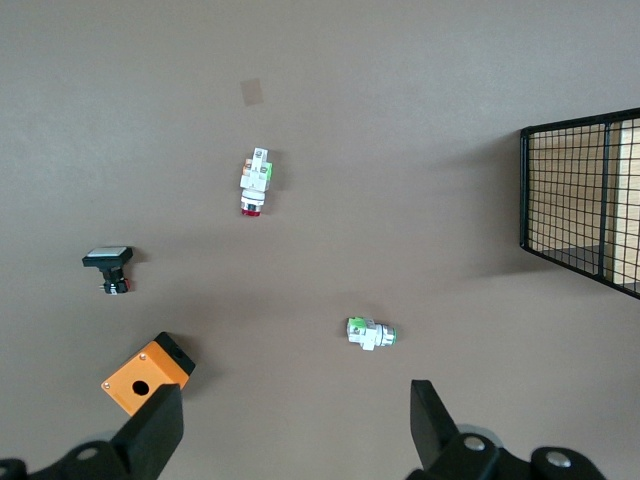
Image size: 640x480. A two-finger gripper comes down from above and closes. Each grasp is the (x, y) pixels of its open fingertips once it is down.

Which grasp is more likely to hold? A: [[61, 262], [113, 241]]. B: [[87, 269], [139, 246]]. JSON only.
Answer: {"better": "B", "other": "slips"}

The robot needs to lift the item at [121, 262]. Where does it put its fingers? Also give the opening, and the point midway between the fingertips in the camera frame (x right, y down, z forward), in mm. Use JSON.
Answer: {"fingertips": [[94, 240], [132, 297]], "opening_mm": 90, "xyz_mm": [-281, 33, 516]}

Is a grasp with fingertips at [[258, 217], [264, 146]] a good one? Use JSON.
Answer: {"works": true}

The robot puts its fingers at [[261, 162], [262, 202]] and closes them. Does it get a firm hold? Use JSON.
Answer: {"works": false, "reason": "too_narrow"}

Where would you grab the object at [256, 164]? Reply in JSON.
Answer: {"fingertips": [[237, 177], [277, 186]]}

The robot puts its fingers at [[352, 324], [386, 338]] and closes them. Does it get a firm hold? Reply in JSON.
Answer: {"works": false, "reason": "too_narrow"}

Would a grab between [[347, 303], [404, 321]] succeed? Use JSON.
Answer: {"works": false, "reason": "misses"}

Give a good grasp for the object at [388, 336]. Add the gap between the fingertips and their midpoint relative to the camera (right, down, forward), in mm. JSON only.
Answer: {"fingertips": [[340, 322], [398, 338]], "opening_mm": 84, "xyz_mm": [65, 119, 538]}

